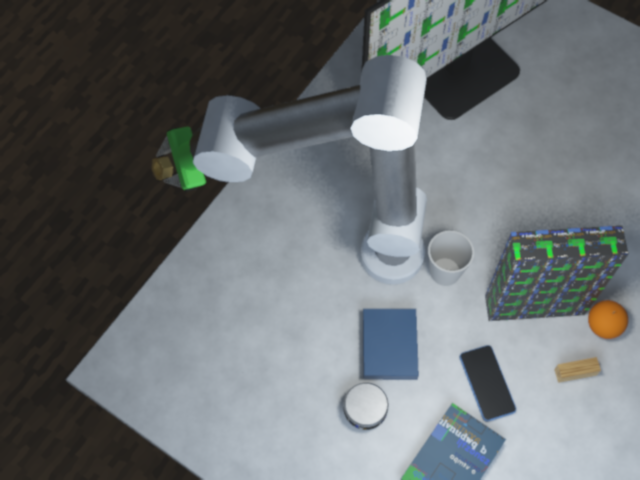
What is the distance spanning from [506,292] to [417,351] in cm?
21.3

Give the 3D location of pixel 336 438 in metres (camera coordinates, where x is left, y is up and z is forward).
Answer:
(-0.031, -0.374, 1.772)

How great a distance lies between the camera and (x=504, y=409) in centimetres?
178.3

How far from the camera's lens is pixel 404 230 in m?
1.713

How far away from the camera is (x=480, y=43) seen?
2.036 metres

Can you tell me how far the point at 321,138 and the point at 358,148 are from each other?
0.585 meters

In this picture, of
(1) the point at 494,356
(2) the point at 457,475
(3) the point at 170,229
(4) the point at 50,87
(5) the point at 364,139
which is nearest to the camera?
(5) the point at 364,139

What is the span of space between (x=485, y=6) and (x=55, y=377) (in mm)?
1642

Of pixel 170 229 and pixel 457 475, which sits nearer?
pixel 457 475

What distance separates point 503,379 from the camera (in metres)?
1.807

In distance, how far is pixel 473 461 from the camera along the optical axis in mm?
1722

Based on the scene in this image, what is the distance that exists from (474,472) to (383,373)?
9.69 inches

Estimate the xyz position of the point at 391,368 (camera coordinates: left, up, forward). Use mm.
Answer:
(-137, -245, 1797)

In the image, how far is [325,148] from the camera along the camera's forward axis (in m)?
2.032

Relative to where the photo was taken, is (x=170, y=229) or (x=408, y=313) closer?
(x=408, y=313)

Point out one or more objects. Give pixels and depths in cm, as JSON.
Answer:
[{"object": "block", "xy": [577, 369], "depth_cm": 178.7}, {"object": "box", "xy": [390, 344], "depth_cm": 181.7}]

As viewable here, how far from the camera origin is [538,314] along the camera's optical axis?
6.052 ft

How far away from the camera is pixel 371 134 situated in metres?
1.406
